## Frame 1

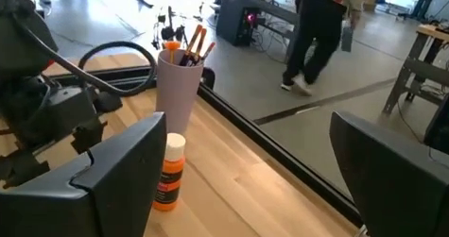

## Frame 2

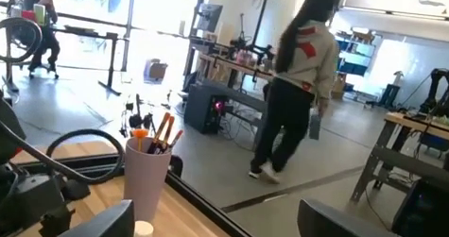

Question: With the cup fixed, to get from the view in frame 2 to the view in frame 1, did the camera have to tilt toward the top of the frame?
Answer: no

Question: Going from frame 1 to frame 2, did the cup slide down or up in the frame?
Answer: down

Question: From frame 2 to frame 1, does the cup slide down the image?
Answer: no

